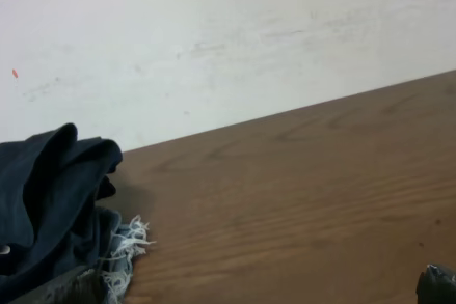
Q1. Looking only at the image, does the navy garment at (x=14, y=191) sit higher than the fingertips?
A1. yes

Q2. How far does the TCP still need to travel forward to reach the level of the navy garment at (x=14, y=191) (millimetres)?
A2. 149 mm

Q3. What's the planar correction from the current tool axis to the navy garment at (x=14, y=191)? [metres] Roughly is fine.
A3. left 0.19 m; down 0.06 m

